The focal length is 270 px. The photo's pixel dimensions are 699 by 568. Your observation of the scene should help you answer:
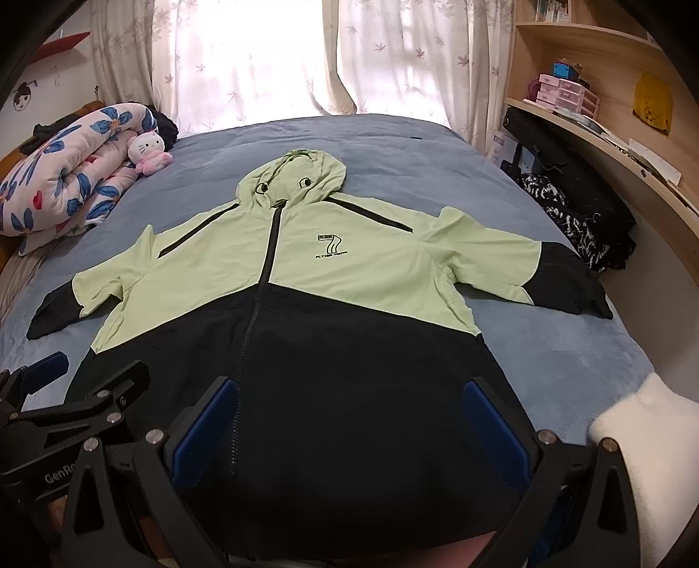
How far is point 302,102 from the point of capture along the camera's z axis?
3.462 ft

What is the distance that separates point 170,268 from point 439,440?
0.479 m

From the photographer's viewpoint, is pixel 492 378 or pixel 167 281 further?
pixel 167 281

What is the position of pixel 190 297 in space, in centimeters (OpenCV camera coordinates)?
(-24.3, -0.5, 35.3)

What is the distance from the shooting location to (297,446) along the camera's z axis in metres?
0.211

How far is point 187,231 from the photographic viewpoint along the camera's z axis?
472 millimetres

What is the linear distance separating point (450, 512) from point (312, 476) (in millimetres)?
123

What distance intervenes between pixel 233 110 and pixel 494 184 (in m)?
1.274

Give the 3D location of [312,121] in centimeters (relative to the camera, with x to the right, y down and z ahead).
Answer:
(-17.8, -82.4, 101.7)

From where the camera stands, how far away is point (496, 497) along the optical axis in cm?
15.9

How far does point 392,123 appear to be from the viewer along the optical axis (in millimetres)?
972

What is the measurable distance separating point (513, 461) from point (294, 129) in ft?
3.910

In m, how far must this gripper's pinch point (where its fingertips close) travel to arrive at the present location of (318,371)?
0.145

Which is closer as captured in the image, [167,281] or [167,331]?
[167,331]

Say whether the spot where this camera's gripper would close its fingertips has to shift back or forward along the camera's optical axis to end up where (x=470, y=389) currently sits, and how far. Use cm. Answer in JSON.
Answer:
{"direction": "back", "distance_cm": 3.2}

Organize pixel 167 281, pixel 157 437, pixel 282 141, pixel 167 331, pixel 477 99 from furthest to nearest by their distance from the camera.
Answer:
pixel 477 99
pixel 282 141
pixel 167 281
pixel 167 331
pixel 157 437

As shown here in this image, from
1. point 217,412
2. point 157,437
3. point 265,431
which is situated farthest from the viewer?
point 265,431

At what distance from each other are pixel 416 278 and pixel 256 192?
410 millimetres

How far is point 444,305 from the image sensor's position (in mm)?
340

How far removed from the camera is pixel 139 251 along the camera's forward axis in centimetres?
42.4

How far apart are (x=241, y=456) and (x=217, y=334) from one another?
0.505 feet

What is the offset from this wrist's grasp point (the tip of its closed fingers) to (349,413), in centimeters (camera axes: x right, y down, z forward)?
(-0.3, 6.8, 10.3)

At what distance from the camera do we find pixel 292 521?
163 millimetres

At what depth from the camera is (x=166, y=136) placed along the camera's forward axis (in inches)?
34.80

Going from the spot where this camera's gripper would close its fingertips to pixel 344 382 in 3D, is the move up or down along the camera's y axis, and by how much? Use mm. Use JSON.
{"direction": "down", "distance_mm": 44}

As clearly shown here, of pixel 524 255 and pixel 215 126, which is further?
pixel 215 126

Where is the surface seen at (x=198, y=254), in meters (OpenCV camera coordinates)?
(-0.276, -0.085, 0.424)
